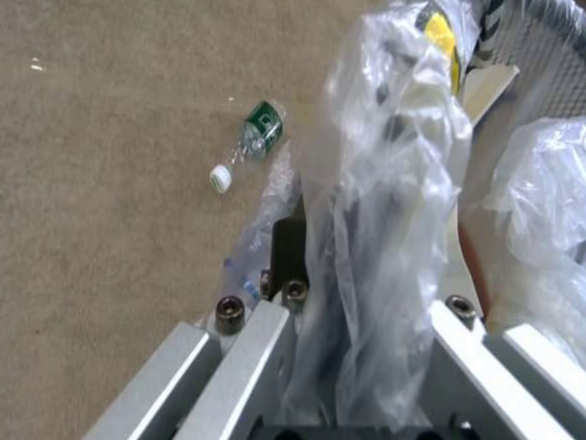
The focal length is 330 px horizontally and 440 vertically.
How do pixel (x=278, y=96) and pixel (x=81, y=175) compare, which is closer to the camera?
A. pixel (x=278, y=96) B. pixel (x=81, y=175)
B
How do pixel (x=249, y=25) and the green label near (x=265, y=122) compare, which is closer to the camera?
A. pixel (x=249, y=25) B. the green label near (x=265, y=122)
B
How do pixel (x=183, y=189) and pixel (x=113, y=371) compare, which is closer to the camera?
A. pixel (x=183, y=189) B. pixel (x=113, y=371)
B
From this vantage point, how far off is pixel (x=87, y=27)?
A. 26.1 cm B. 52.5 cm C. 12.9 cm
B
